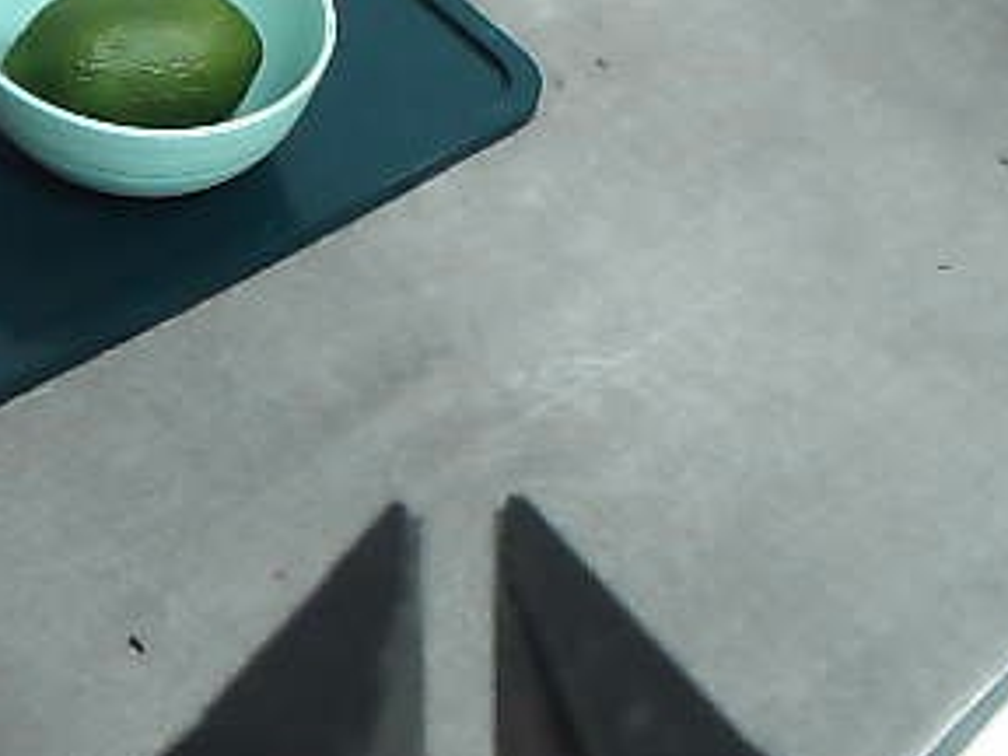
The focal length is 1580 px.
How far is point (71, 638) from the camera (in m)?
0.418
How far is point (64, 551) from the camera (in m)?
0.435
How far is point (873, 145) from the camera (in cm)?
62.4
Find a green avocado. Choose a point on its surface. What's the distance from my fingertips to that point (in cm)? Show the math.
Where the fingertips would meet: at (472, 548), depth ≈ 12.3 cm
Green avocado: at (127, 50), depth ≈ 51.0 cm
Forward = object depth - fingertip depth = 51.0 - 12.3 = 38.7 cm
Right of the fingertips ≈ -10.8 cm
Down from the fingertips ≈ -6.7 cm
Distance = √(forward² + right² + down²) = √(38.7² + (-10.8)² + (-6.7)²) = 40.7 cm
